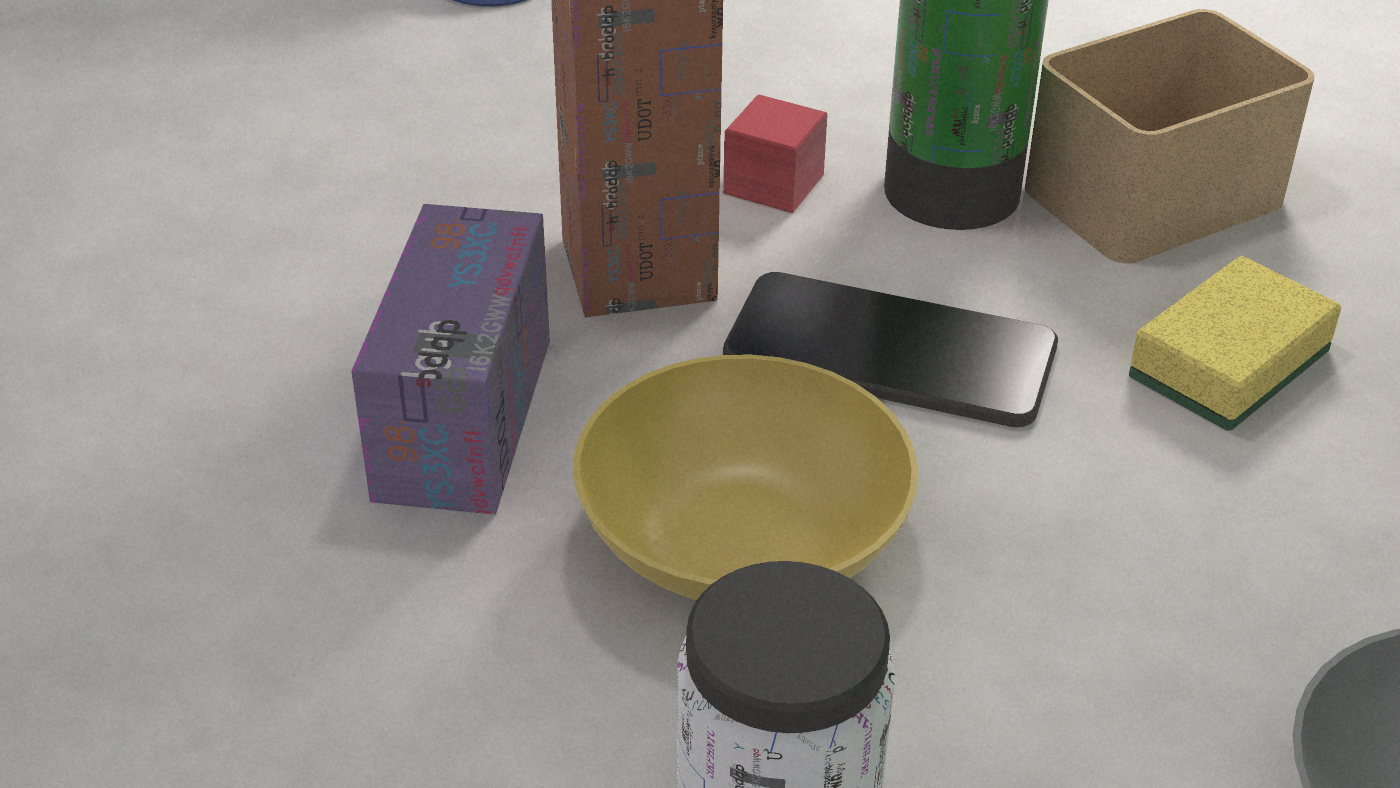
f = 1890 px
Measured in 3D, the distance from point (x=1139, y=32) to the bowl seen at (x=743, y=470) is 36.1 cm.
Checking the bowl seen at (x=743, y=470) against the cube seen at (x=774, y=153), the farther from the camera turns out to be the cube.
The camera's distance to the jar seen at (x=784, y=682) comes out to 64.0 cm.
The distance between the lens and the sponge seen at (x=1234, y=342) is 90.7 cm.
